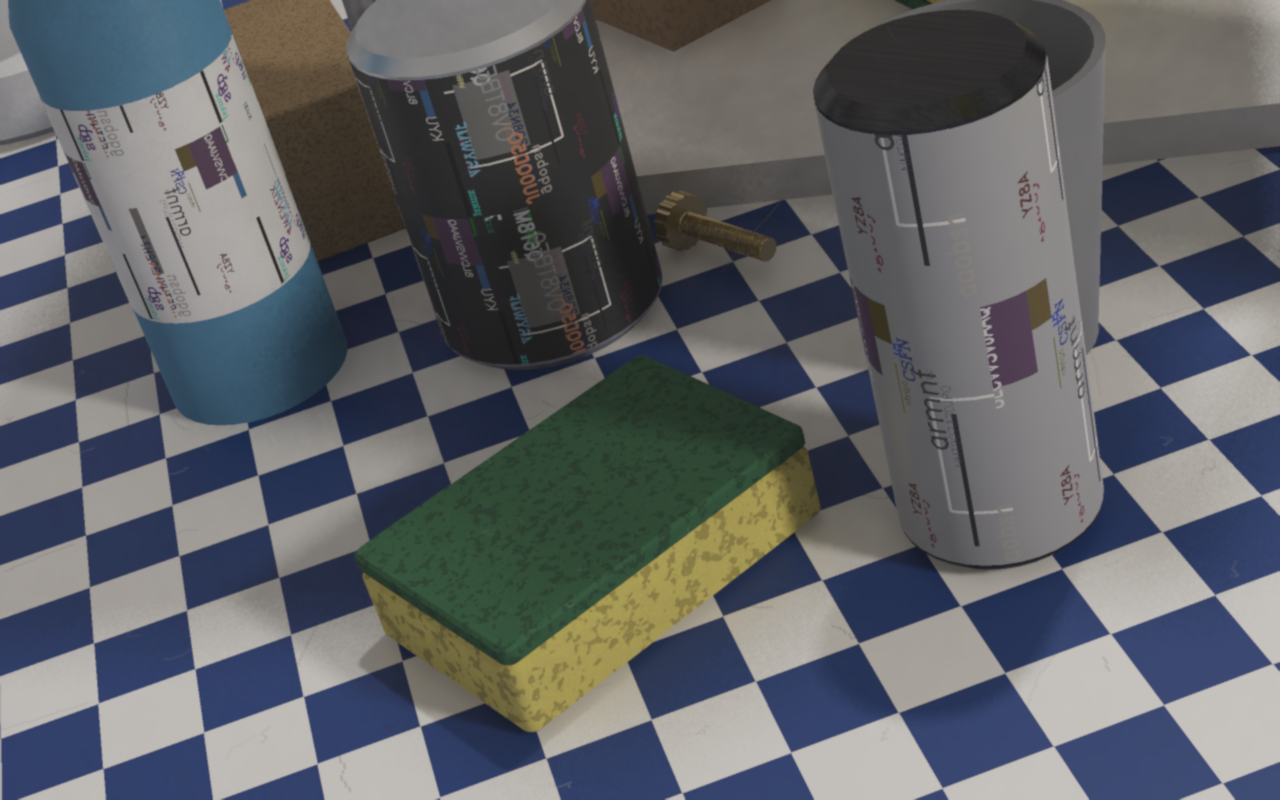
Question: From where the camera stands, is the sponge near column 588, row 537 or point column 669, row 106 closer?
Answer: the sponge near column 588, row 537

Question: What's the distance to the can near column 964, row 283 from the camera position? I need it in cm.
Answer: approximately 47.6 centimetres

Question: Depth check: is the bolt near column 694, row 225 in front of point column 973, row 40 from the camera's point of view? Reply YES or NO.
Answer: NO

Question: Estimate the distance between the camera and point column 247, row 112. I need it in cm.
Answer: approximately 63.1 centimetres

